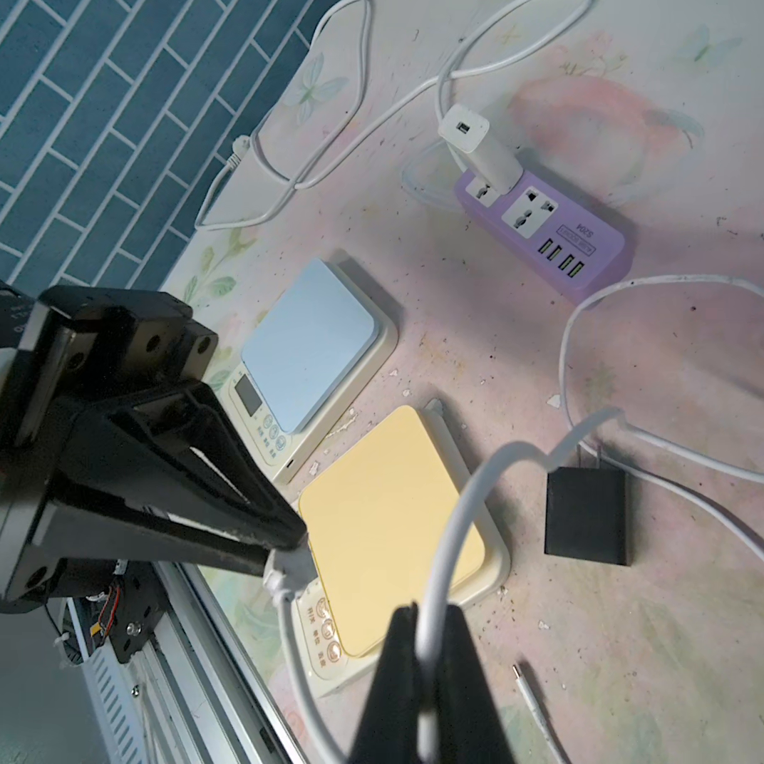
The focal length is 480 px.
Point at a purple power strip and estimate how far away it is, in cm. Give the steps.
Position in the image: (573, 249)
Opposite edges: (519, 257), (565, 196)
Span in the image = sqrt((565 - 519)**2 + (257 - 196)**2) = 76 px
Physical span ~ 5.6 cm
Depth = focal length * physical span / span in the image = 480 * 5.6 / 76 = 35.4 cm
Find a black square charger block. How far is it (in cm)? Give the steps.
Position in the image: (587, 492)
Opposite edges: (546, 514), (627, 517)
Span in the image = sqrt((627 - 546)**2 + (517 - 514)**2) = 81 px
Physical span ~ 4.6 cm
Depth = focal length * physical span / span in the image = 480 * 4.6 / 81 = 27.3 cm
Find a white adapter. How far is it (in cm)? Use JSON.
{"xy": [463, 127], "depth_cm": 36.0}
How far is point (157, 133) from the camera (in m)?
0.660
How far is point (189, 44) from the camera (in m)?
0.644
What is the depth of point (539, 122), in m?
0.445
